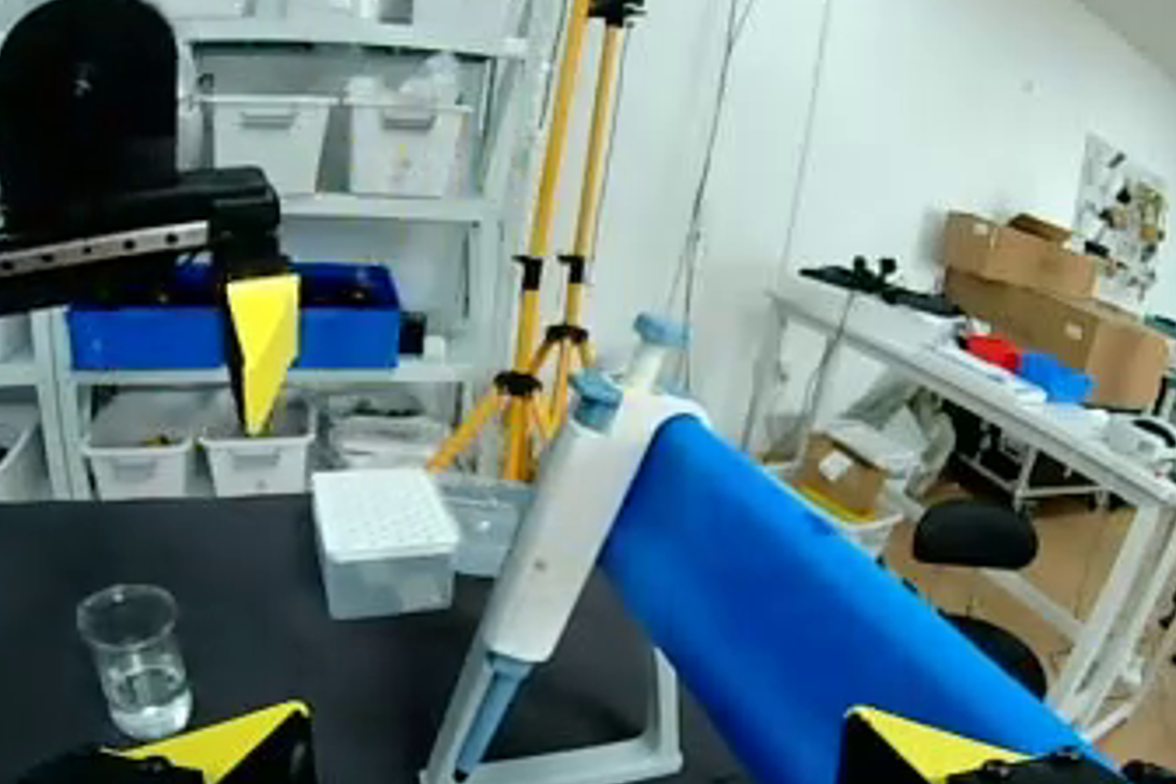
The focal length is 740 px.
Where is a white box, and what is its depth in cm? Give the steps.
Position in the image: (383, 523)
Opposite edges: (319, 547), (455, 537)
Size in the image = sqrt((455 - 319)^2 + (547 - 537)^2) = 136 px
Actual size: about 10.6 cm
Distance from the camera = focal length * actual size / size in the image = 740 * 10.6 / 136 = 57.7 cm
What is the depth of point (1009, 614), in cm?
211.7
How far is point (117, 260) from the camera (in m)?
0.21
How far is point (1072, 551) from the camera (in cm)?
258.4
